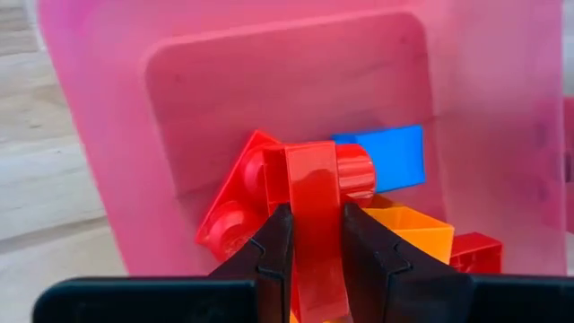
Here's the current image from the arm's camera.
Q: In this picture, how far from the camera is the red brick at (312, 183)?
A: 3.8 in
B: 7.3 in
A: A
Q: At what distance from the camera does the point at (404, 198) appear?
A: 58.4 in
B: 29.5 in
C: 7.5 in
D: 14.9 in
A: C
Q: Who's farther from the camera here, the point at (427, 36) or the point at (150, 109)?
A: the point at (150, 109)
B: the point at (427, 36)
A: B
Q: Give an estimate of the distance between the point at (427, 36) and the red brick at (312, 183).
A: 5.6 in
B: 16.2 in
C: 27.4 in
D: 9.6 in
A: A
Q: whether the point at (410, 86) is farther from the viewer than the point at (169, 237)
A: Yes
B: No
A: A
